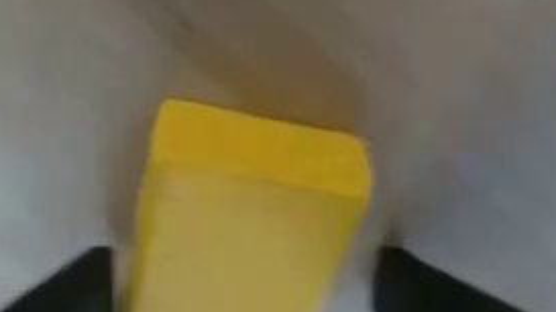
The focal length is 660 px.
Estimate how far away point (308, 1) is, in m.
0.084
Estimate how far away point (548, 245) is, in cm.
9.8
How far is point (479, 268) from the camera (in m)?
0.102
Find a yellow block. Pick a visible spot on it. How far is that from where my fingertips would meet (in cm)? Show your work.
Where the fingertips would meet: pixel (252, 270), depth: about 10.9 cm
Yellow block: pixel (257, 184), depth: about 8.0 cm
Forward = object depth - fingertip depth = 8.0 - 10.9 = -2.9 cm
Right of the fingertips: about -0.2 cm
Down from the fingertips: about -1.5 cm
Distance = sqrt(forward^2 + right^2 + down^2) = sqrt((-2.9)^2 + (-0.2)^2 + (-1.5)^2) = 3.3 cm
